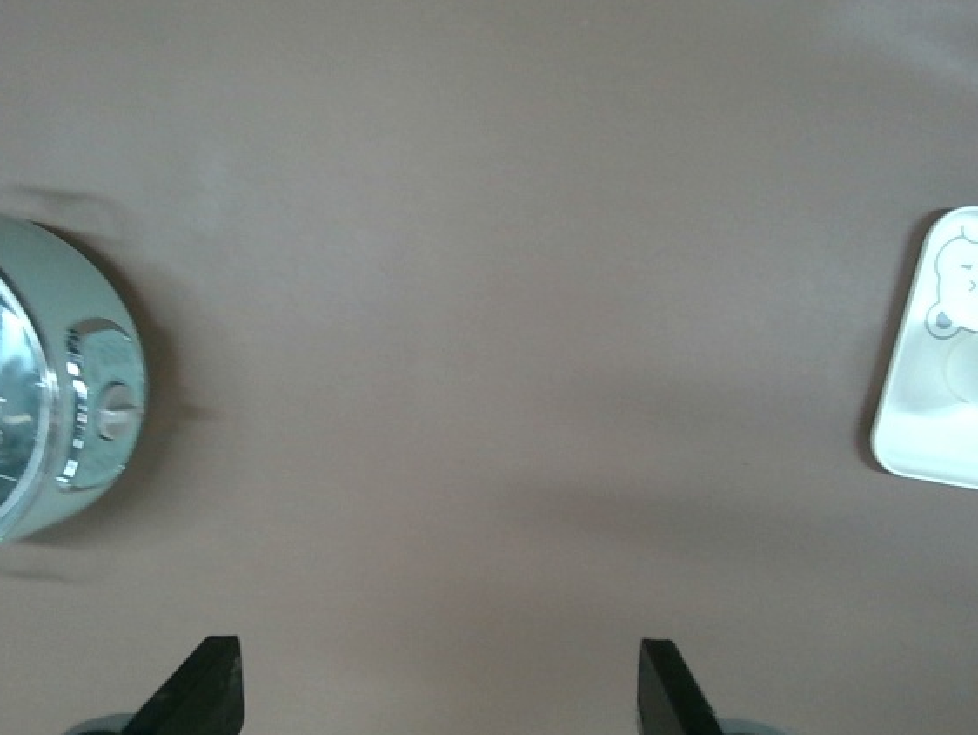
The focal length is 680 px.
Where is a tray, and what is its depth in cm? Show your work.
Location: (928, 439)
Opposite edges: (951, 209), (951, 485)
Span in the image = 485 - 209 = 276 px
Actual span ≈ 22.6 cm
Distance from the camera = focal length × actual span / span in the image = 680 × 22.6 / 276 = 55.7 cm
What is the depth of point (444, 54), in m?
0.516
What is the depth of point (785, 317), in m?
0.549
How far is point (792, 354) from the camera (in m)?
0.554
